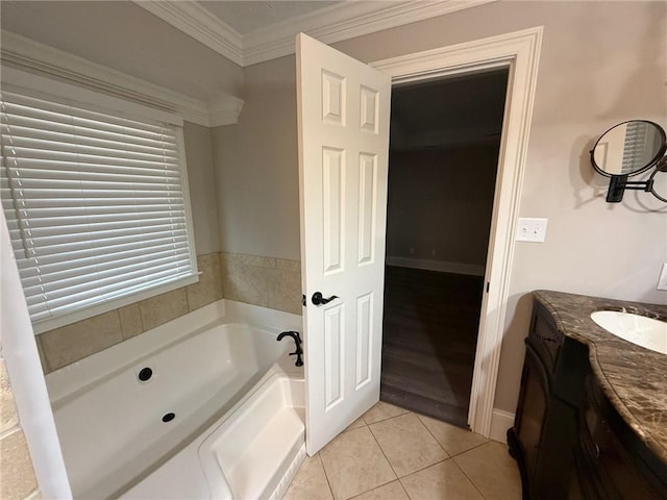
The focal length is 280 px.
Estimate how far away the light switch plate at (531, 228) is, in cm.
135.6
